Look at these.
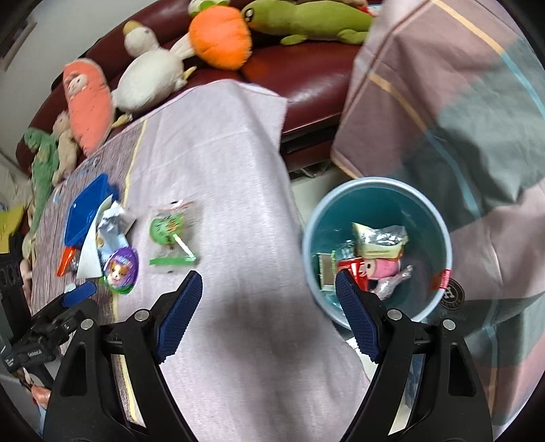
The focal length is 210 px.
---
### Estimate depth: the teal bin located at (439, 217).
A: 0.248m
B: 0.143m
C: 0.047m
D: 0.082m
A: 0.248m

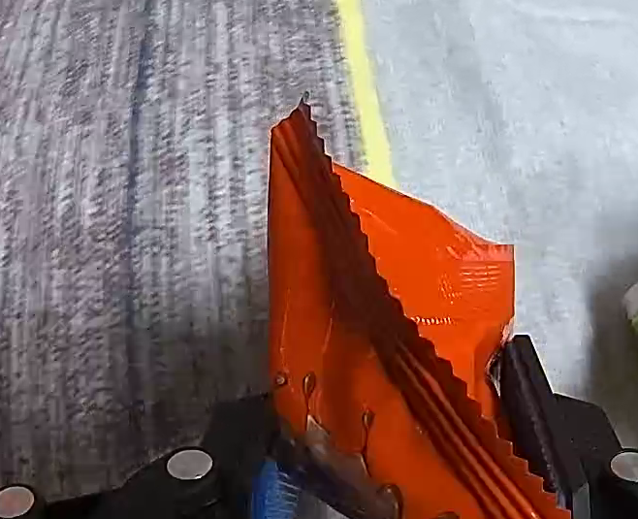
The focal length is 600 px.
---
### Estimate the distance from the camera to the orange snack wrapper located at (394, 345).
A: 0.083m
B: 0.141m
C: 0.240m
A: 0.083m

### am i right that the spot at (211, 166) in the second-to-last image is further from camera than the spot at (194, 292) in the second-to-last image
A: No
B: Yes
B: Yes

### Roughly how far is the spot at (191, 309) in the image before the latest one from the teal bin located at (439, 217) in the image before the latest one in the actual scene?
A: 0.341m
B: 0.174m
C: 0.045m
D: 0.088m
A: 0.341m

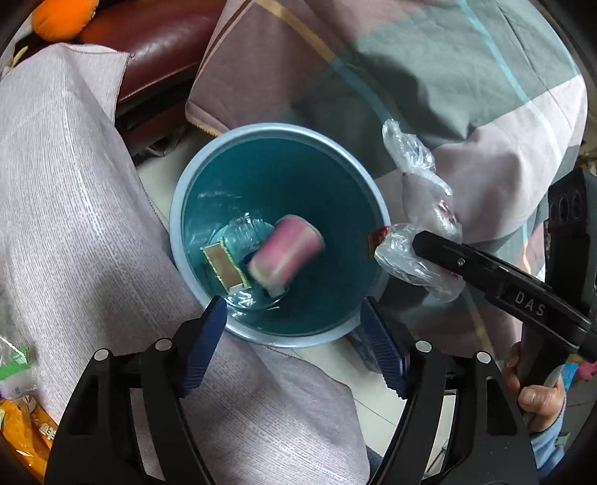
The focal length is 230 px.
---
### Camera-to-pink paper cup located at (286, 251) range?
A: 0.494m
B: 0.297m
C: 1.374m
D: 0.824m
B: 0.297m

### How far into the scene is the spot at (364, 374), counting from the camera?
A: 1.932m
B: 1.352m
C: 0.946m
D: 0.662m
D: 0.662m

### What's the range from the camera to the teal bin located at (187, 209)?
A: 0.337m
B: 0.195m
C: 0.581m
B: 0.195m

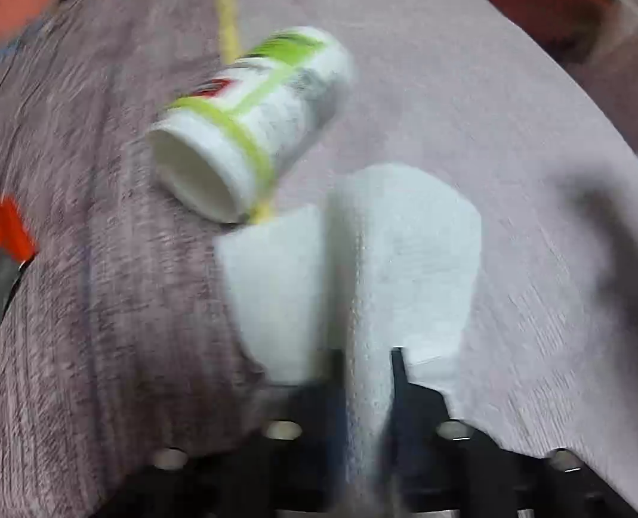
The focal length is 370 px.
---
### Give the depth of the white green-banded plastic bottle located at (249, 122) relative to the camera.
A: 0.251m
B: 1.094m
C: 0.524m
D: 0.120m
D: 0.120m

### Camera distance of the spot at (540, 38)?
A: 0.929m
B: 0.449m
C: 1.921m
B: 0.449m

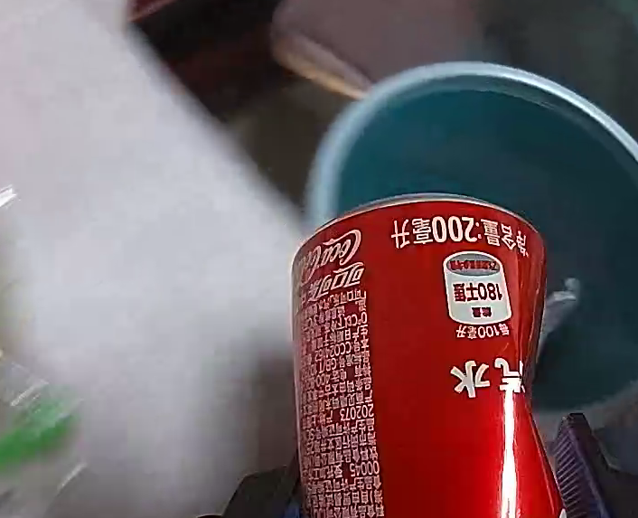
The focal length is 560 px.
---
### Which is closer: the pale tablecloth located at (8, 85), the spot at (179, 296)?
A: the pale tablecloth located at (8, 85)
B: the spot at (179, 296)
B: the spot at (179, 296)

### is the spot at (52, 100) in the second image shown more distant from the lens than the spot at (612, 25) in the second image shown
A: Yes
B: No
B: No

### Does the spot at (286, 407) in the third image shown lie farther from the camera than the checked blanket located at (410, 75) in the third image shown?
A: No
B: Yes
A: No

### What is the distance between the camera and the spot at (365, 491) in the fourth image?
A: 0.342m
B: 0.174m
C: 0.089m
C: 0.089m

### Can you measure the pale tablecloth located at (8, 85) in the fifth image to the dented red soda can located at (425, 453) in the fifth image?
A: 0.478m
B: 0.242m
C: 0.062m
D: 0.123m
B: 0.242m

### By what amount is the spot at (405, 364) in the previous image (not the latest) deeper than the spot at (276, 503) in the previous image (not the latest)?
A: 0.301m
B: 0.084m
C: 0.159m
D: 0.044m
D: 0.044m

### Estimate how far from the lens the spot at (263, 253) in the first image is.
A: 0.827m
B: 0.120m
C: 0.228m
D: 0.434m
C: 0.228m

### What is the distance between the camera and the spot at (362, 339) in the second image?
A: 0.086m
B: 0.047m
A: 0.086m

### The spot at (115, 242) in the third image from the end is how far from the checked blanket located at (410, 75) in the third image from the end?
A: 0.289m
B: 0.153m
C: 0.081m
A: 0.289m

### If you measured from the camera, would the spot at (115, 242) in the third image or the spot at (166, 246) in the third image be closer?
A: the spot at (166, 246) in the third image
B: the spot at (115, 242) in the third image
B: the spot at (115, 242) in the third image

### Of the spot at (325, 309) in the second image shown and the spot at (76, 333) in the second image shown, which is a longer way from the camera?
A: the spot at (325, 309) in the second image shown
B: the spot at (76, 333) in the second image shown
B: the spot at (76, 333) in the second image shown

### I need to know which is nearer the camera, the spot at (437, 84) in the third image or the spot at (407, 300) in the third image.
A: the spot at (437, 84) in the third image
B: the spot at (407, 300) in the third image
A: the spot at (437, 84) in the third image

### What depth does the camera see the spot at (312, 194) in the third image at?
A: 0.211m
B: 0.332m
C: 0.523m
B: 0.332m

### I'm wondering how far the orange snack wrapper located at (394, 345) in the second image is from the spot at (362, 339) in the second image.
0.005m

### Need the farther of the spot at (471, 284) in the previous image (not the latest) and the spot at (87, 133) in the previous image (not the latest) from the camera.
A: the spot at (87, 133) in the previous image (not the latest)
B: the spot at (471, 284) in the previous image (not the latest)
A: the spot at (87, 133) in the previous image (not the latest)

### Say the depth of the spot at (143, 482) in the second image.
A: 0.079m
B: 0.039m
A: 0.079m

